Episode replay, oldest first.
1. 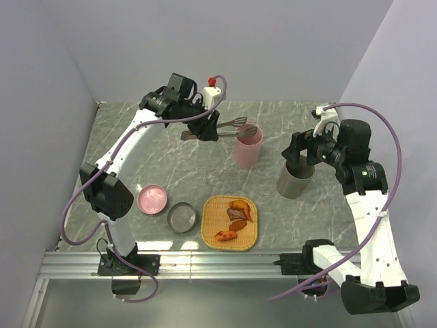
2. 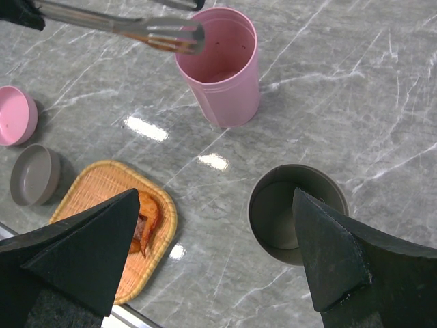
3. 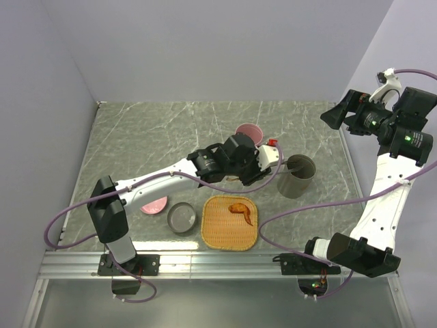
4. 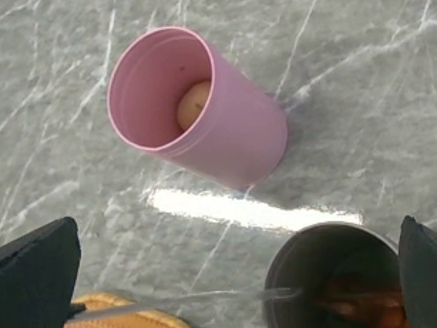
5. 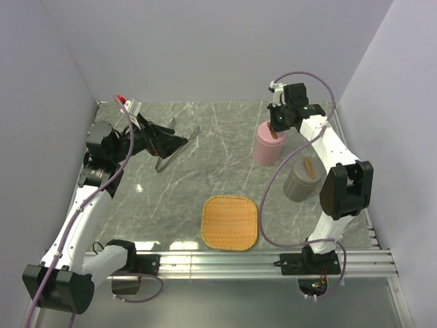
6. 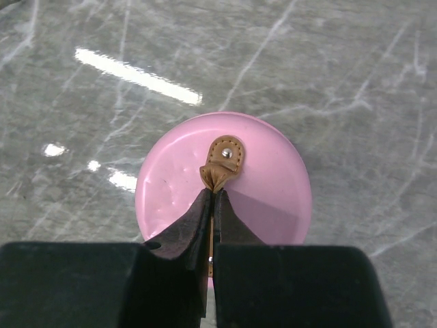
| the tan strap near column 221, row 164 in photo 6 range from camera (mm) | 148 |
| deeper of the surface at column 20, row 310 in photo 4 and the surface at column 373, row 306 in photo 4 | surface at column 373, row 306 in photo 4 |
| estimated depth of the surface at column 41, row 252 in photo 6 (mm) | 33 |
